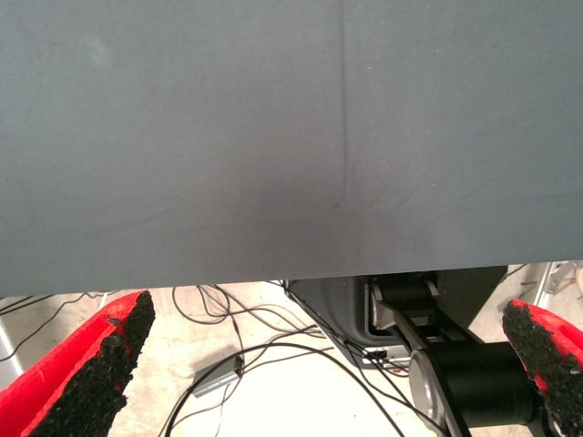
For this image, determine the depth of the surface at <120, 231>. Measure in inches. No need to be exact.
About 12 inches.

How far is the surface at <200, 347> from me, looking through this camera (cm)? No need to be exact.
About 146 centimeters.

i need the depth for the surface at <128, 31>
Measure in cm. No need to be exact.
About 24 centimeters.

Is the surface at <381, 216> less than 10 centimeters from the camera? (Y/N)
N.

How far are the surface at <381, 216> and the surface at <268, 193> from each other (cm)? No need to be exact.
About 10 centimeters.

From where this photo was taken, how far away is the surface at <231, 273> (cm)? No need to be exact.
About 31 centimeters.

